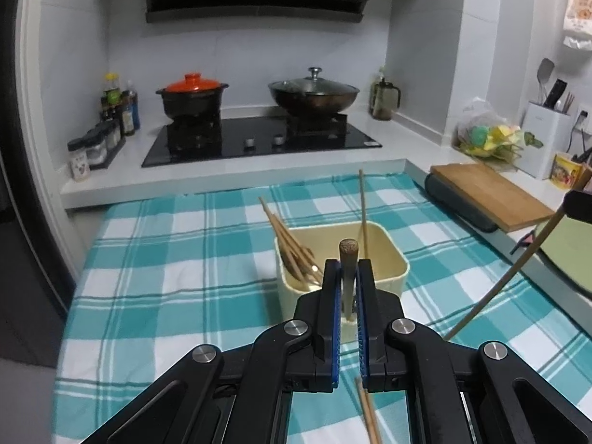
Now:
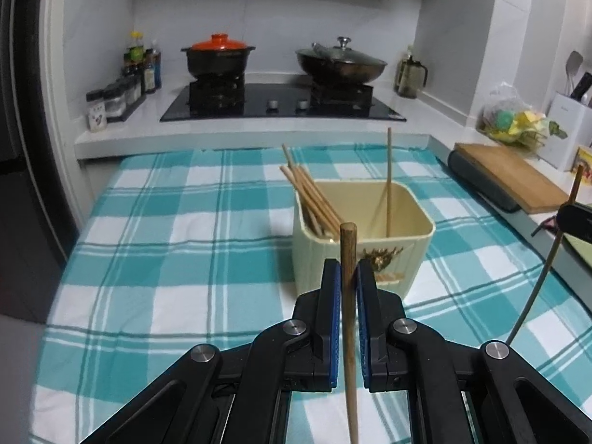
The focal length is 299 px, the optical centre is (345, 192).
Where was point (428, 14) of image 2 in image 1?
[397, 35]
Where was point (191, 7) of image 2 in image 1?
[163, 46]
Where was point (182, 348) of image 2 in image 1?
hidden
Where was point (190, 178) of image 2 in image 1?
[175, 225]
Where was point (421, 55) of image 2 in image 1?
[393, 76]
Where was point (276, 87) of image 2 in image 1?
[252, 120]
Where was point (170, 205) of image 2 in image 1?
[158, 255]
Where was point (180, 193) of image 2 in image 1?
[167, 241]
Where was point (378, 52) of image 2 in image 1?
[350, 79]
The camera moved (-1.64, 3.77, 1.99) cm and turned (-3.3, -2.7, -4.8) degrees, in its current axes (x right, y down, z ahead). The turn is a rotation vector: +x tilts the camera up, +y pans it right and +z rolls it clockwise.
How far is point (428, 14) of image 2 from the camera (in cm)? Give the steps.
Same point in image 1: (397, 35)
Lens distortion: too large to triangulate
Depth ≈ 112.8 cm
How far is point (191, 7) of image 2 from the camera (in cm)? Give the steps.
Same point in image 1: (163, 46)
Lens distortion: too large to triangulate
Depth ≈ 89.5 cm
